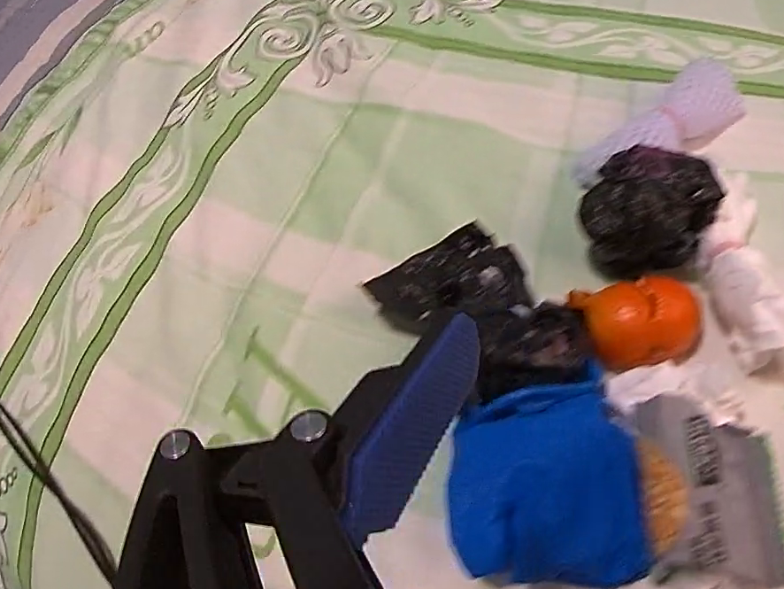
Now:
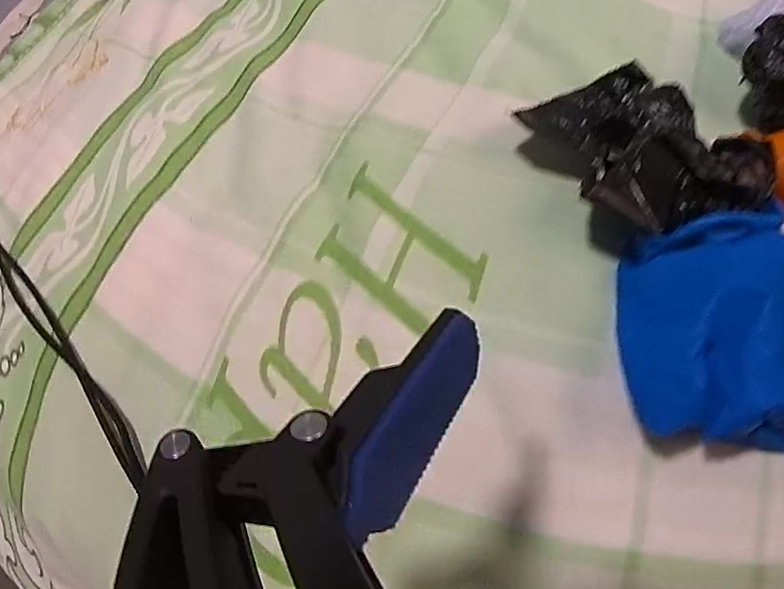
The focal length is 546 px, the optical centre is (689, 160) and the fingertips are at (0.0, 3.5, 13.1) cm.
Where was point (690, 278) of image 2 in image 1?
[495, 449]
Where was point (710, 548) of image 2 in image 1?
out of view
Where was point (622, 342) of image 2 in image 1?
[451, 494]
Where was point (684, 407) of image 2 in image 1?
[489, 559]
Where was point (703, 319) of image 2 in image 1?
[496, 491]
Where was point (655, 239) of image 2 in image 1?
[477, 407]
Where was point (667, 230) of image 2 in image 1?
[485, 401]
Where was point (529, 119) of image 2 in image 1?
[378, 289]
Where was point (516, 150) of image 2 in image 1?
[377, 313]
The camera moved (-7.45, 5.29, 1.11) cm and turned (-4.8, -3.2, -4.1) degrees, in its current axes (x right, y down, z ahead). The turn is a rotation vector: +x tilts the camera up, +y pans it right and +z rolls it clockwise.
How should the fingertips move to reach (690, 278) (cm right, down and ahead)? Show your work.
Match in image 1: (495, 449)
Lens distortion: too large to triangulate
Estimated depth: about 18.6 cm
Right of the camera = (x - centre x) * depth / focal length = (690 - 689) * 18.6 / 546 = 0.0 cm
Down from the camera = (y - centre y) * depth / focal length = (278 - 160) * 18.6 / 546 = 4.0 cm
From the fingertips = (right, down, depth) - fingertips = (0.0, 4.0, 18.6) - (0.0, 3.5, 13.1) = (0.0, 0.5, 5.5) cm
Between the fingers? no
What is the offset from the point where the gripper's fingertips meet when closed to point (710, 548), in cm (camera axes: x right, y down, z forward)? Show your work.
Match in image 1: out of view, so can't triangulate
Estimated depth: about 15.1 cm
Right of the camera: about 0.7 cm
Down from the camera: about 13.2 cm
From the fingertips = (right, down, depth) - fingertips = (0.7, 13.2, 15.1) - (0.0, 3.5, 13.1) = (0.7, 9.7, 2.0) cm
Between the fingers? no
